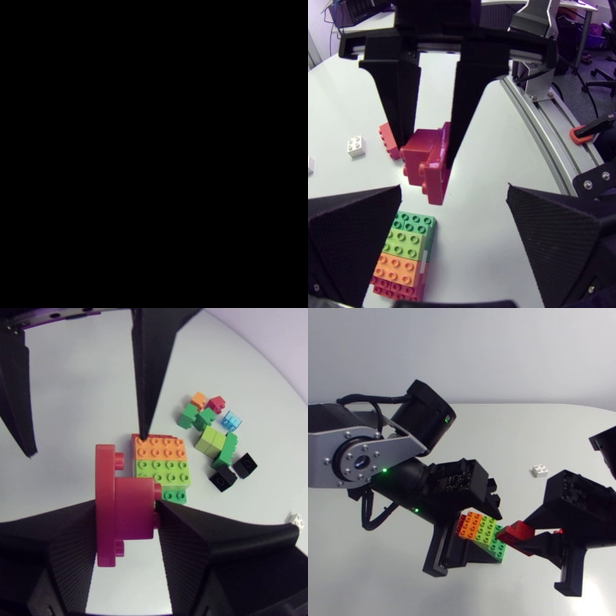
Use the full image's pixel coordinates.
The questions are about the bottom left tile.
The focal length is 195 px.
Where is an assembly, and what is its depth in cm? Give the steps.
Location: (161, 466)
Opposite edges: (134, 470), (188, 468)
Span in the image = sqrt((188 - 134)^2 + (470 - 468)^2) = 54 px
Actual span ≈ 6.3 cm
Depth = focal length * actual span / span in the image = 195 * 6.3 / 54 = 22.8 cm
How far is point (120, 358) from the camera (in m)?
0.410
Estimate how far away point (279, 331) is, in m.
0.450
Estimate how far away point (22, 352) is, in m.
0.104
